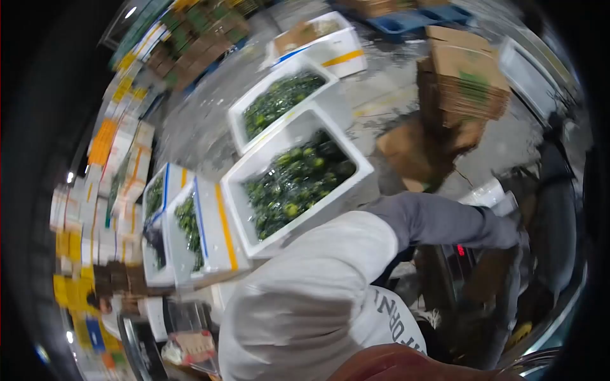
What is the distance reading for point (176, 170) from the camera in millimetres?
1628

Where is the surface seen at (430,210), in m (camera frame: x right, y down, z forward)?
(0.192, 0.022, 0.245)

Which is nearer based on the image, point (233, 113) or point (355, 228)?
point (355, 228)

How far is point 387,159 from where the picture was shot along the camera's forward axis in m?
0.708

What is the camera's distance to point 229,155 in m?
1.253

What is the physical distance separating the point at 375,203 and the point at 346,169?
40.6 centimetres

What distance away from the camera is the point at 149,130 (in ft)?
6.094

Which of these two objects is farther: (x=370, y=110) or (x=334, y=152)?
(x=370, y=110)

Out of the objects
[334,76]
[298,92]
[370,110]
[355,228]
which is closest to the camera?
[355,228]

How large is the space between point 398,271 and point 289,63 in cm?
107.1

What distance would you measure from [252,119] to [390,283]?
0.855 metres

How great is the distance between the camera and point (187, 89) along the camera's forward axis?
1.983m

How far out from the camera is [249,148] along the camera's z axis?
2.417ft

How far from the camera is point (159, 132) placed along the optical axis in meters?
2.199

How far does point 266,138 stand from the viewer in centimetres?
71.8

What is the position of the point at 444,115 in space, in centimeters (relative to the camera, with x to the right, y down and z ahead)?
(47.5, -26.5, 47.8)

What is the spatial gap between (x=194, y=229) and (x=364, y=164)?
96.7 centimetres

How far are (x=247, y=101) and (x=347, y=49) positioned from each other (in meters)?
0.570

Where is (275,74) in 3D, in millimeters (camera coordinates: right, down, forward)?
(-127, -613, 845)

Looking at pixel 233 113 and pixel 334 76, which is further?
pixel 233 113

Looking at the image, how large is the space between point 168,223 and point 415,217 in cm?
118.9

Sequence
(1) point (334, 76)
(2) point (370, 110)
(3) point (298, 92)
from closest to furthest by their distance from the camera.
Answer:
(1) point (334, 76), (3) point (298, 92), (2) point (370, 110)

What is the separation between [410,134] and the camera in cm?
66.1
